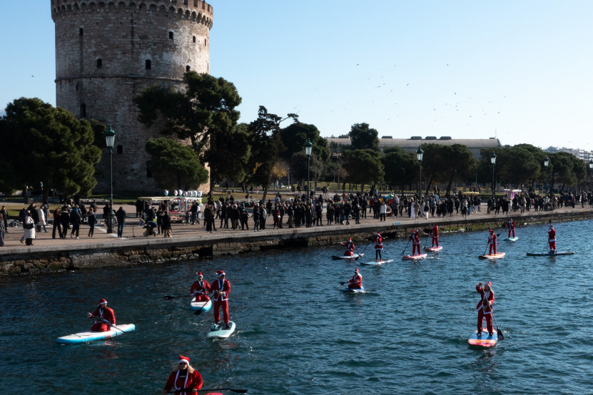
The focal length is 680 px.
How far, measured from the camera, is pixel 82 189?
1956 inches

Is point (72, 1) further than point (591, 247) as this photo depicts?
Yes

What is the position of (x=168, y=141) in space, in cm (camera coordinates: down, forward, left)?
(-499, 6159, 1148)

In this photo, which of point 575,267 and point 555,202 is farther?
point 555,202

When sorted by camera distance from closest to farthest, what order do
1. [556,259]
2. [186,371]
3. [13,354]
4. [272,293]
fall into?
[186,371] < [13,354] < [272,293] < [556,259]

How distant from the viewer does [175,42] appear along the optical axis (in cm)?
6875

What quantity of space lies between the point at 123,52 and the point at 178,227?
98.7 feet

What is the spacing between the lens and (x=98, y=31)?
66921 millimetres

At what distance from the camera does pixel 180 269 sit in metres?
32.5

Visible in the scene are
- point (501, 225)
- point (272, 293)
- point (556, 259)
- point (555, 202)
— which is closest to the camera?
point (272, 293)

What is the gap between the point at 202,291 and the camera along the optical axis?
22.6 meters

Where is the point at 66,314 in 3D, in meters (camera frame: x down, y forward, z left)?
(3.95, 22.68, 7.74)

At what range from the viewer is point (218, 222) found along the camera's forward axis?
154ft

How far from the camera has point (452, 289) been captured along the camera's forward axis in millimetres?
28850

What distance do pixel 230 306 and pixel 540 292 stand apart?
13583mm

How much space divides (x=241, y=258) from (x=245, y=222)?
5275mm

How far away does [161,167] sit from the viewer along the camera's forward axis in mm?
60035

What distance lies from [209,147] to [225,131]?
2599mm

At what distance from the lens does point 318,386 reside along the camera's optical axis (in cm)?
1612

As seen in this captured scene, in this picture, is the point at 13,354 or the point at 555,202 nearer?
the point at 13,354

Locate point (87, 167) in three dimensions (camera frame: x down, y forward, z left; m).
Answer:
(-2.09, 47.90, 14.62)

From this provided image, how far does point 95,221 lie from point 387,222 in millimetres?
20631

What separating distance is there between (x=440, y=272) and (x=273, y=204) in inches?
754
